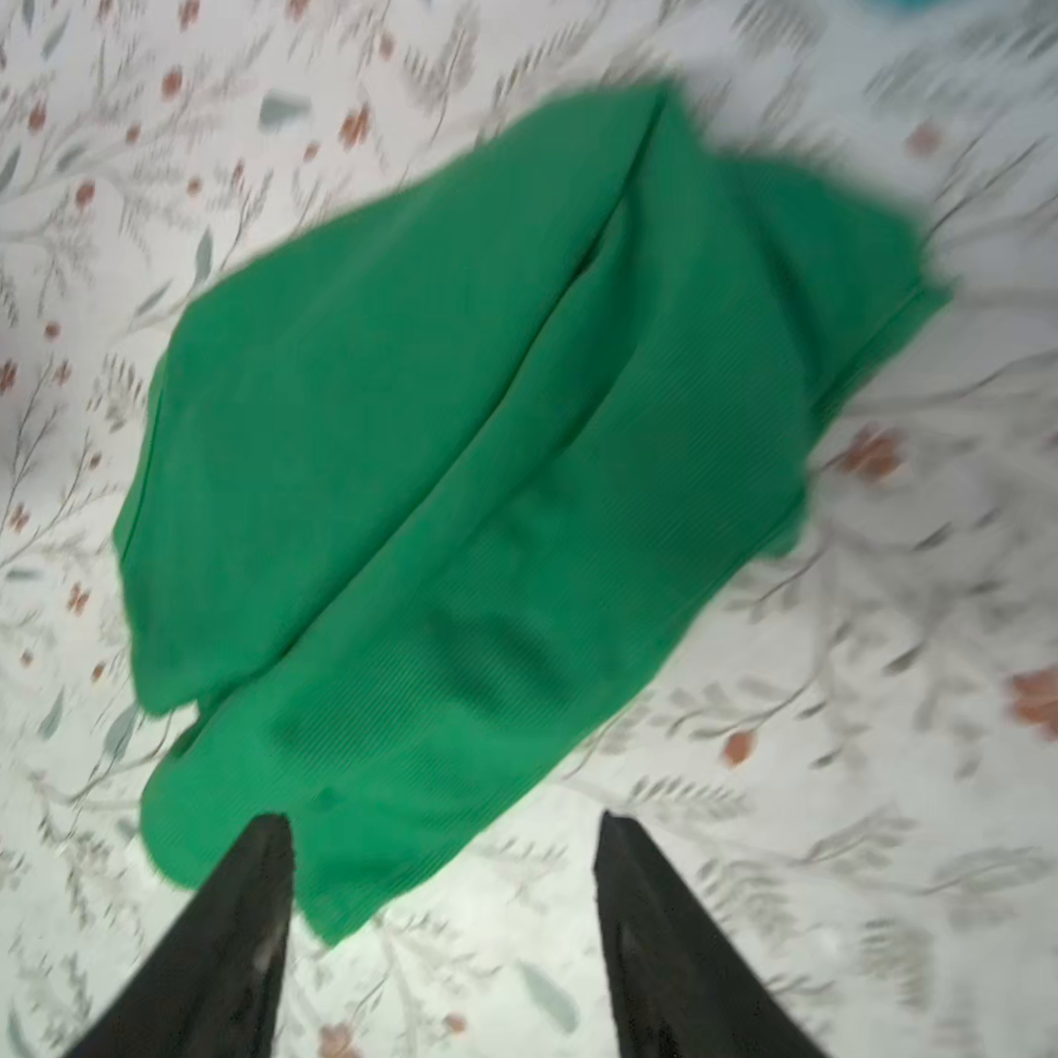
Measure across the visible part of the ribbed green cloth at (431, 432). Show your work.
Actual size ~ 20.5 cm
Edges: (271, 254), (651, 676)
Apparent size = sqrt((651 - 271)**2 + (676 - 254)**2) = 568 px
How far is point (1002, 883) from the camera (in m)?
0.167
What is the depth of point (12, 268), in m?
0.360
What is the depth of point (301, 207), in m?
0.287
